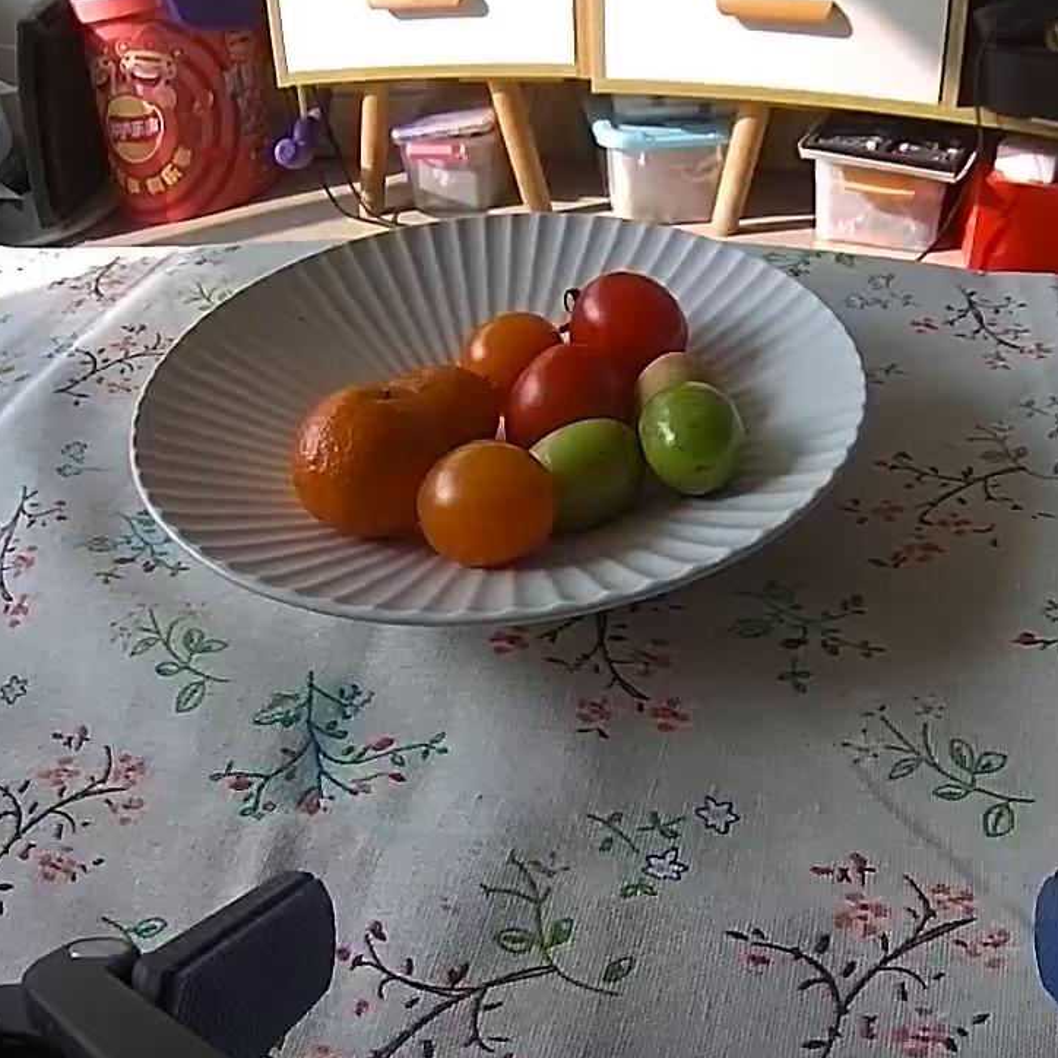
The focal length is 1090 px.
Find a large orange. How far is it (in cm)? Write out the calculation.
Location: (371, 440)
Endpoints: (334, 528), (397, 388)
Size in pixels = sqrt((397 - 334)^2 + (528 - 388)^2) = 154 px
True size ≈ 3.9 cm
Depth = focal length * true size / size in pixels = 1090 * 3.9 / 154 = 27.6 cm
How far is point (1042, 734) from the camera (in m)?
0.249
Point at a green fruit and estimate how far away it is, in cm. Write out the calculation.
Location: (689, 427)
Endpoints: (647, 461), (739, 415)
Size in pixels = sqrt((739 - 647)^2 + (461 - 415)^2) = 103 px
True size ≈ 2.6 cm
Depth = focal length * true size / size in pixels = 1090 * 2.6 / 103 = 27.5 cm
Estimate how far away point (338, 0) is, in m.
1.033
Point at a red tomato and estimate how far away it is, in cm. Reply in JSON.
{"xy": [623, 316], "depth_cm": 31.2}
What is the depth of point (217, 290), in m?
0.420
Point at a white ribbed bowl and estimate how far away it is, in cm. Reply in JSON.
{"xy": [387, 303], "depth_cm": 35.2}
